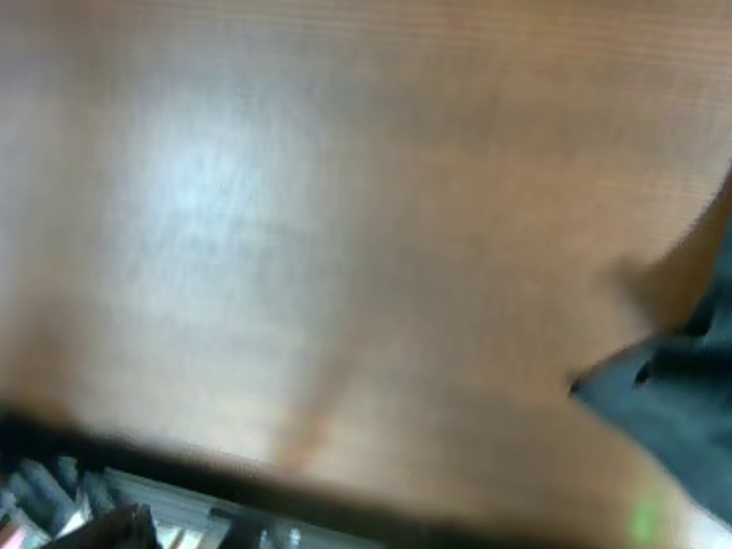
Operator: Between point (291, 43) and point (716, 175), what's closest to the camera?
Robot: point (716, 175)
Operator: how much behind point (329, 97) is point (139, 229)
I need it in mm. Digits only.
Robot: 88
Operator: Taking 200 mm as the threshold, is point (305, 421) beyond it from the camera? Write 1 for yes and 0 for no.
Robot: 1
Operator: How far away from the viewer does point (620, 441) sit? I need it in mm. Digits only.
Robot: 271
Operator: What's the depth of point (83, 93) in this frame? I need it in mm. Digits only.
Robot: 269
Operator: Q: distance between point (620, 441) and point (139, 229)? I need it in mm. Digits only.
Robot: 235
